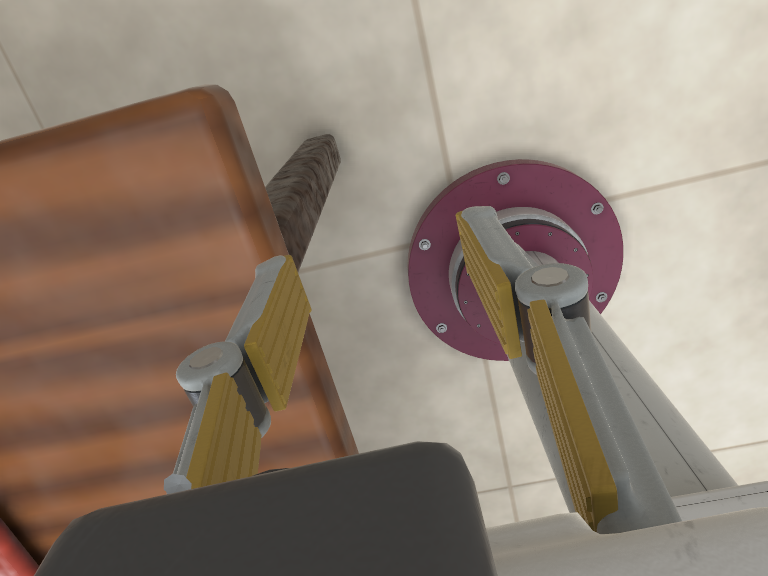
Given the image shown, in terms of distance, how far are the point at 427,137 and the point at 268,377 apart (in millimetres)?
996

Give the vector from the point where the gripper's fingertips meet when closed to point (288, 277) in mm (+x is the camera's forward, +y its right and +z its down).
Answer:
(2, -32, -2)

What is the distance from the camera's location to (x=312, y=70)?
39.91 inches

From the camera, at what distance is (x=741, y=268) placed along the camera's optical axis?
1194mm

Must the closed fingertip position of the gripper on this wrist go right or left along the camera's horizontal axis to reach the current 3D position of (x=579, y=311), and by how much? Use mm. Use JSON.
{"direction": "right", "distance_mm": 47}

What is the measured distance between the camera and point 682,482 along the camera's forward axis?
482 mm

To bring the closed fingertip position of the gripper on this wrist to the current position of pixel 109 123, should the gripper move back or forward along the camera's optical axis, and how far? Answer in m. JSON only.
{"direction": "forward", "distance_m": 0.137}

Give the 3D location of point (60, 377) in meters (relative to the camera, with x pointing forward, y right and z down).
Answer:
(0.387, -0.245, 0.068)

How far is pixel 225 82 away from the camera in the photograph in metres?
1.023

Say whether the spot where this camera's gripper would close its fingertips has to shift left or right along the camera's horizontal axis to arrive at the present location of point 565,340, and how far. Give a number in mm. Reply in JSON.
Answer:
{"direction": "right", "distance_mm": 38}

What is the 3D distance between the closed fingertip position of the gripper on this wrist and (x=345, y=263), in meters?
1.023

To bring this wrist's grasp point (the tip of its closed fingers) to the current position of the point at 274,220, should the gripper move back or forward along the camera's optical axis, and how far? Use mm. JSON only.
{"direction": "forward", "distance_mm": 202}

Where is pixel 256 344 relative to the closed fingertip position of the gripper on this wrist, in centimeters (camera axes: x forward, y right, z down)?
(-3.7, -3.3, 1.6)

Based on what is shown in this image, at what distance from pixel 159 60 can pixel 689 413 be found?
5.030 ft

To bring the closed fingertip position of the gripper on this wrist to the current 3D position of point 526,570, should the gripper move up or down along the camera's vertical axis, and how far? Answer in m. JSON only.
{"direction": "down", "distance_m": 0.028}

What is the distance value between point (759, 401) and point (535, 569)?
1660mm

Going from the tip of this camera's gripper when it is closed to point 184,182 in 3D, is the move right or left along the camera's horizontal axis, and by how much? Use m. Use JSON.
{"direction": "left", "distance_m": 0.125}

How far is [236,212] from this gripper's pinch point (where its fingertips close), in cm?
19.2

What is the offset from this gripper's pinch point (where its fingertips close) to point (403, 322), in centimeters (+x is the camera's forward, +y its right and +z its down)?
(108.4, 4.9, 8.6)

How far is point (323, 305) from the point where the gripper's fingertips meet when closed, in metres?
1.075
